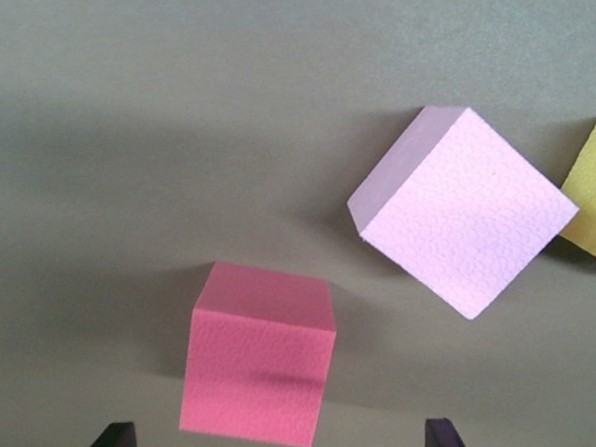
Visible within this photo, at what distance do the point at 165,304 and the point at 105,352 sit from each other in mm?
45

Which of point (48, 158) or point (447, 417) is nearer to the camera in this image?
point (48, 158)

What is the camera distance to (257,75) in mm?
230

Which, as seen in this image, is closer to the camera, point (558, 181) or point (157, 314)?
point (558, 181)

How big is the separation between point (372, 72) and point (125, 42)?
113 mm

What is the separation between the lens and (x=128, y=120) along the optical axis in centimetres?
23.6

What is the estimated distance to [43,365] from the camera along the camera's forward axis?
27.0cm

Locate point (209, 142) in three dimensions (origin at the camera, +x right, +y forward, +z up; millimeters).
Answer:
(-42, 238, 39)

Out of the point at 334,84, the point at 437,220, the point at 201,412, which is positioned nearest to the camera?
the point at 437,220

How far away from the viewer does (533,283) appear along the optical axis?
255 mm

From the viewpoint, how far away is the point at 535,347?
264 millimetres

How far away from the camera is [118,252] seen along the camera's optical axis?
0.830ft

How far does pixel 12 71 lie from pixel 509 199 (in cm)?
22.4

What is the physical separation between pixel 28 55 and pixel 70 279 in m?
0.109

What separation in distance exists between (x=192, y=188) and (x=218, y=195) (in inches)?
0.50

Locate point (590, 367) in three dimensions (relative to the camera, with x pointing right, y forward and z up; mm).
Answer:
(166, 267, -82)

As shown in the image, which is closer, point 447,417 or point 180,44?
point 180,44

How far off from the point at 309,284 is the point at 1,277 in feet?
0.526

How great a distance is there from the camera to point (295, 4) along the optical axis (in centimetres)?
22.2

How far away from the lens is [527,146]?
0.236 m

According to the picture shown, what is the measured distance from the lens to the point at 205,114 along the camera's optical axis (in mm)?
235

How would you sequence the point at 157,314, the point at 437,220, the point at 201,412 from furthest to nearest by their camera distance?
the point at 157,314
the point at 201,412
the point at 437,220

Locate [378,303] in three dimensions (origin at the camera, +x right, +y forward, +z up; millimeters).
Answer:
(43, 259, -43)
